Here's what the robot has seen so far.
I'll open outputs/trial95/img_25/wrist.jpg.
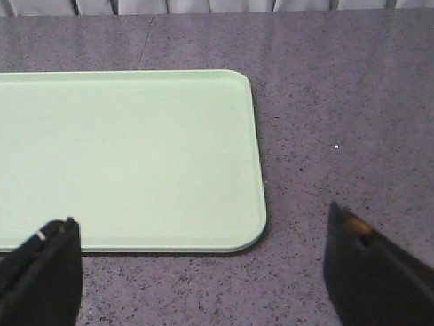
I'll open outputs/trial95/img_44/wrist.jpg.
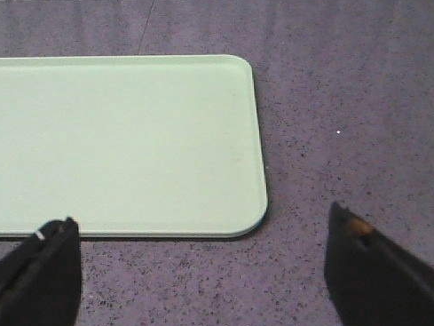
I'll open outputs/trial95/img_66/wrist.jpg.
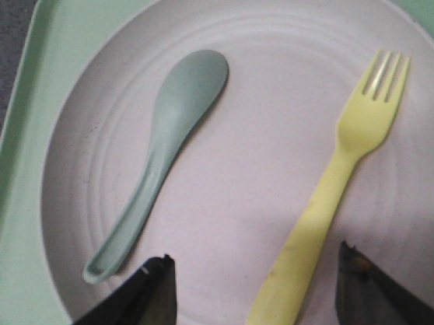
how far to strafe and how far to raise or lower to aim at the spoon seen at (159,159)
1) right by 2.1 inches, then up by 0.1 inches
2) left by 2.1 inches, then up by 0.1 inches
2) left by 2.1 inches, then up by 0.1 inches
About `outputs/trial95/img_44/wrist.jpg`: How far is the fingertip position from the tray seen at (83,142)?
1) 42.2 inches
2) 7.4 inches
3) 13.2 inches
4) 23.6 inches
3) 13.2 inches
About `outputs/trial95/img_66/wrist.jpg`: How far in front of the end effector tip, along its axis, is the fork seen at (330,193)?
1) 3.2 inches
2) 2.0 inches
1) 3.2 inches
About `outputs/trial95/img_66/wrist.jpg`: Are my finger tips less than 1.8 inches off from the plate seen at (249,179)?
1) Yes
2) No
2) No
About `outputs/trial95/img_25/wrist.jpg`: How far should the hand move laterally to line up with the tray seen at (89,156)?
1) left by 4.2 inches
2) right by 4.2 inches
1) left by 4.2 inches
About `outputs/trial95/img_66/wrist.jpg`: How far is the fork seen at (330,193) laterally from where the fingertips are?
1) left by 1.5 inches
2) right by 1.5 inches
2) right by 1.5 inches
